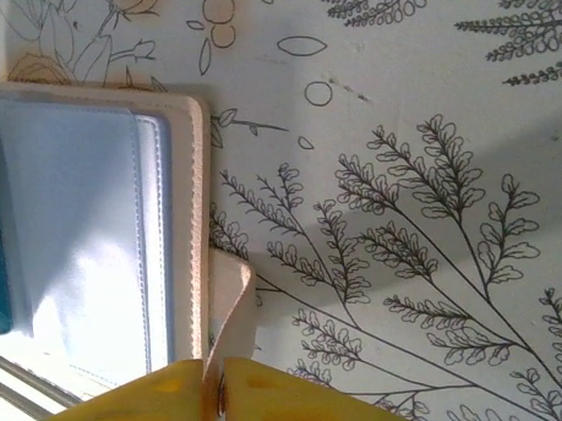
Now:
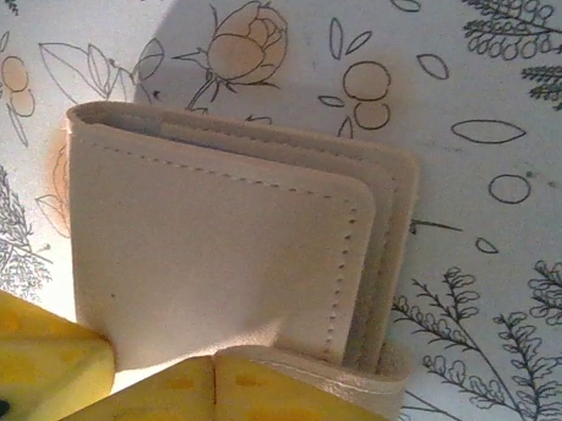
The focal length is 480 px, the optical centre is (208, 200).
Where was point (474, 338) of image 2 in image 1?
[301, 224]
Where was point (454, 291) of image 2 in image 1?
[286, 184]
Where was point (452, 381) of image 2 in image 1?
[288, 263]
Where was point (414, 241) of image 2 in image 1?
[256, 142]
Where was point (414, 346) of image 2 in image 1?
[261, 234]
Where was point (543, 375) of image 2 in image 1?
[349, 253]
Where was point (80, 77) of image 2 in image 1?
[21, 12]
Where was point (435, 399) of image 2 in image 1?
[277, 280]
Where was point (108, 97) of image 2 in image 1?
[41, 28]
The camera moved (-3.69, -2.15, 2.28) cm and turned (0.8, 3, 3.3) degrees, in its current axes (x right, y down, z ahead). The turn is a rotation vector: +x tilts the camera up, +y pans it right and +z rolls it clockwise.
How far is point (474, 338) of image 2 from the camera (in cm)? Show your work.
Match in image 1: (301, 224)
Lens distortion: small
With the camera's turn undone = (301, 224) rotated by (-0.8, -3, -3.3) degrees = (277, 226)
Parallax in x = 277 - 474 = -197 px
Pixels from centre = 277 - 208 = 69 px
Depth = (focal length · move right - pixels from centre · move ahead) / parallax = (480 · (-3.69) - 69 · 2.28) / (-197) = (-1771.2 - 157.32) / (-197) = -1928.52 / (-197) = 9.8 cm
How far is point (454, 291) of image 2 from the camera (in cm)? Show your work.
Match in image 1: (286, 184)
Lens distortion: small
With the camera's turn undone = (286, 184) rotated by (-0.8, -3, -3.3) degrees = (260, 187)
Parallax in x = 260 - 454 = -194 px
Pixels from centre = 260 - 208 = 52 px
Depth = (focal length · move right - pixels from centre · move ahead) / parallax = (480 · (-3.69) - 52 · 2.28) / (-194) = (-1771.2 - 118.56) / (-194) = -1889.76 / (-194) = 9.7 cm
